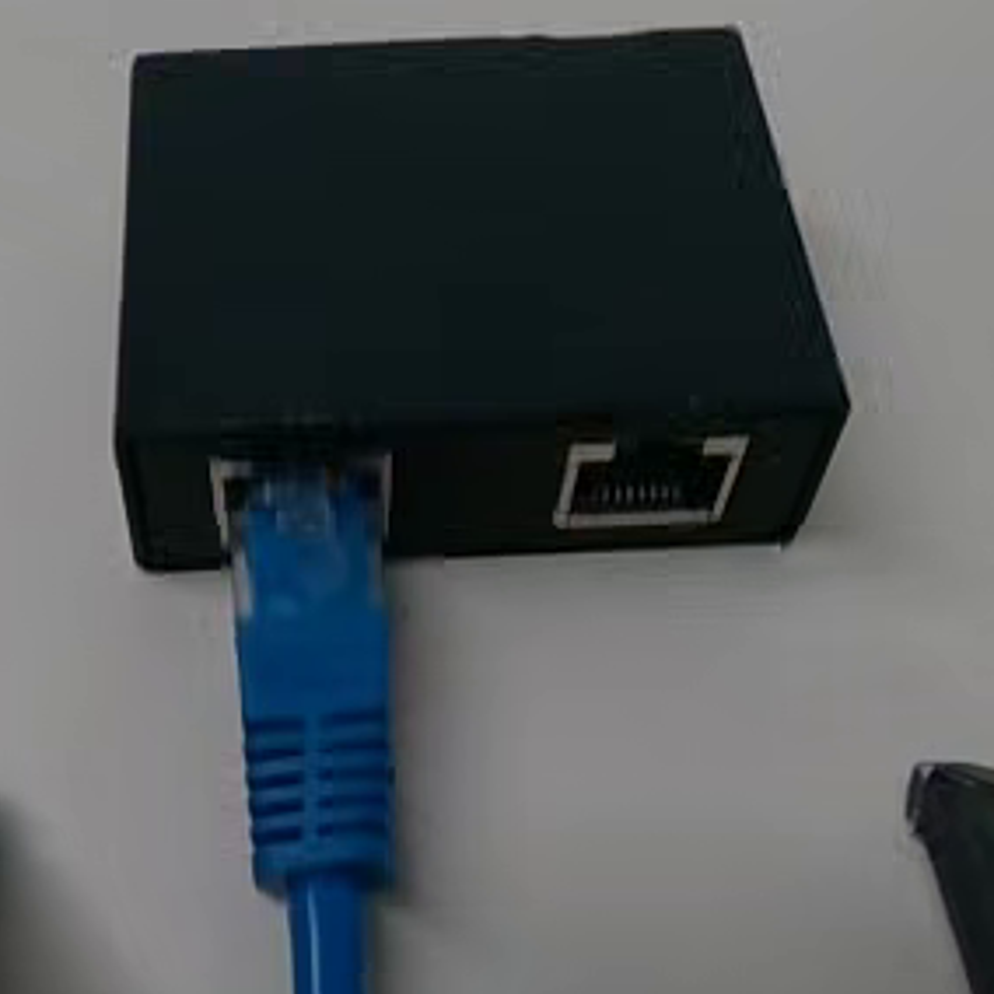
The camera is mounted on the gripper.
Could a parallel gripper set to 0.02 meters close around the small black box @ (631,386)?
No
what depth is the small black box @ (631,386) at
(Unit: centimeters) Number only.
10.3
